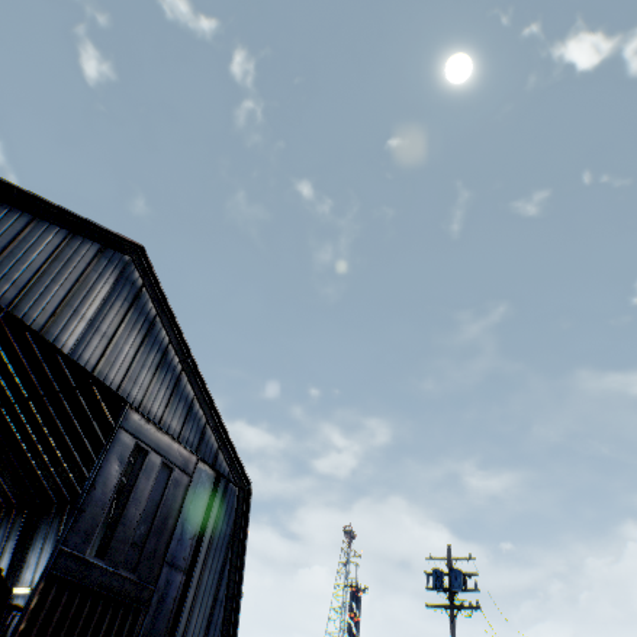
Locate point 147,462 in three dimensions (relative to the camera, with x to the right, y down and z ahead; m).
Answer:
(-6.95, 5.81, 18.61)

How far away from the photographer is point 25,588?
27459mm

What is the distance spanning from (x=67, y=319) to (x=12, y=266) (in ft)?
8.44

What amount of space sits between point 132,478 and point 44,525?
57.9 feet

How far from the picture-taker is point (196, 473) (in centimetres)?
2105

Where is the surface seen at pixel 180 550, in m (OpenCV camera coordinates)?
(-5.79, 9.71, 19.26)

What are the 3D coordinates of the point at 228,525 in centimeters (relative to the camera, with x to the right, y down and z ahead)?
(-436, 996, 2214)

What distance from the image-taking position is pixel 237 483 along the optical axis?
23.2 metres

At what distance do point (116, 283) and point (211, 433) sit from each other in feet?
27.4

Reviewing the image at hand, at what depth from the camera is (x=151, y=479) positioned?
18.6 metres

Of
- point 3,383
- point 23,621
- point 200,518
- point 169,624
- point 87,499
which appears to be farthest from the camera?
point 3,383

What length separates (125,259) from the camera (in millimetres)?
20308

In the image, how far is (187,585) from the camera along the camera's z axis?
18966mm

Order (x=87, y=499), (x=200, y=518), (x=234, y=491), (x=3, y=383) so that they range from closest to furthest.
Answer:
1. (x=87, y=499)
2. (x=200, y=518)
3. (x=234, y=491)
4. (x=3, y=383)

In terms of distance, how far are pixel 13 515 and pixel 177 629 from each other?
2083 cm

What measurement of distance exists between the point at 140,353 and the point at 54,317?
3.96 metres

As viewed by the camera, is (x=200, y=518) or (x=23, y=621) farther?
(x=200, y=518)

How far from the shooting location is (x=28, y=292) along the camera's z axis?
52.6 ft

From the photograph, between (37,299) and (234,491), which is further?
(234,491)

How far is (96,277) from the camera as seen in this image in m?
18.7

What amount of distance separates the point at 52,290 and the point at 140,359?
14.7 ft

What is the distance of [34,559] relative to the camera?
95.0ft

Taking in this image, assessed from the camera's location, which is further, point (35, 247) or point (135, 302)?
point (135, 302)
